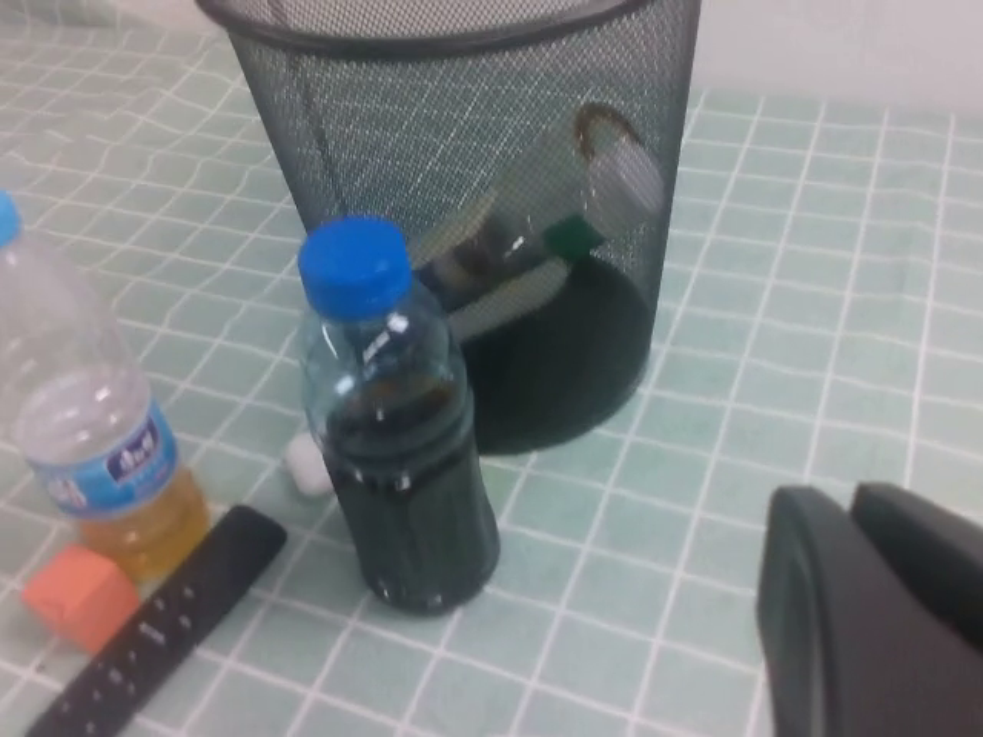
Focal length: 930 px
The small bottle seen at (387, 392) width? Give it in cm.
Just about 6.8cm.
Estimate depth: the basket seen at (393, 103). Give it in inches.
I'd say 15.3in.
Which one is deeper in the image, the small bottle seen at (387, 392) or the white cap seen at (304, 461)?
Looks like the white cap.
